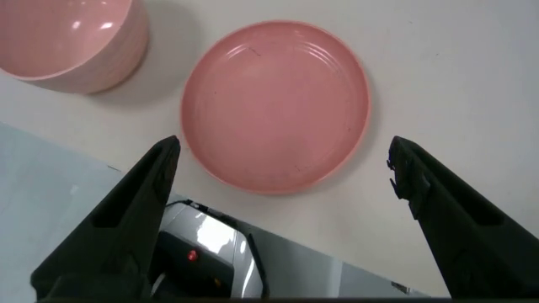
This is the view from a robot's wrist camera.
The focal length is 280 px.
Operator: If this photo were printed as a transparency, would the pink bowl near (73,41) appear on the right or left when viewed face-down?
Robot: right
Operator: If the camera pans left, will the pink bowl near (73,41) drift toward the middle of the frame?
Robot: yes
